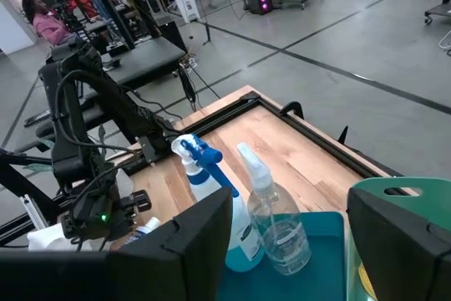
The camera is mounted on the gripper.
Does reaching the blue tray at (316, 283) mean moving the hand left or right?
Right

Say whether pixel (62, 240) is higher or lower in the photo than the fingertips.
Lower

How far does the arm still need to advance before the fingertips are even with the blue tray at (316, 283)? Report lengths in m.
0.272 m

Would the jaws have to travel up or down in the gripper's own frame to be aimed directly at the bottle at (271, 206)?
Down

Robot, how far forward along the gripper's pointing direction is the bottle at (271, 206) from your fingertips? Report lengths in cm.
25.3 cm

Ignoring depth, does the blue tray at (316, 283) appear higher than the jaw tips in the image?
No

